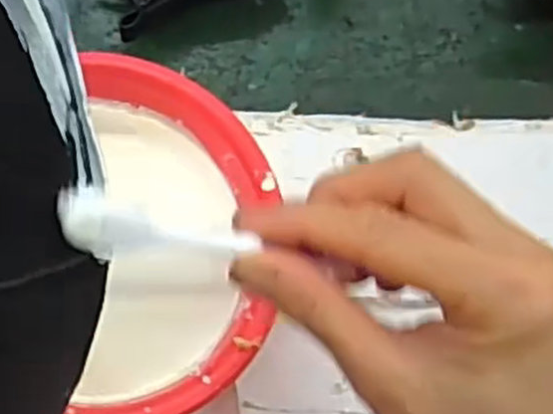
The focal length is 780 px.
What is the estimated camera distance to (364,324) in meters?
0.279

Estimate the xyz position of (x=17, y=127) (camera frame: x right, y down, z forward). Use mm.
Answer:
(-89, -27, 256)

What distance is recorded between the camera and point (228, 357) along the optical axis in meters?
0.379

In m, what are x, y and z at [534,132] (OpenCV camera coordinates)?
(0.157, -0.051, 0.556)

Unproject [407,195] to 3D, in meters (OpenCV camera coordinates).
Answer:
(0.041, -0.005, 0.284)

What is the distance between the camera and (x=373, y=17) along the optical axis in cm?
60.0

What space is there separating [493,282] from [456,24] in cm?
39.0

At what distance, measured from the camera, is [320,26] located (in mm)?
582

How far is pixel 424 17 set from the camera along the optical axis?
611 millimetres

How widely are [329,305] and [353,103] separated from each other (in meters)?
0.311

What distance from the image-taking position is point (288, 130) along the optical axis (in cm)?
50.9

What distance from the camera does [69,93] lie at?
25.7 centimetres

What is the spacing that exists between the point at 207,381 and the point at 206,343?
1.43 inches

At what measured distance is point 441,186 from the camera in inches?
11.09

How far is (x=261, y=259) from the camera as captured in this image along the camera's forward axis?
10.91 inches
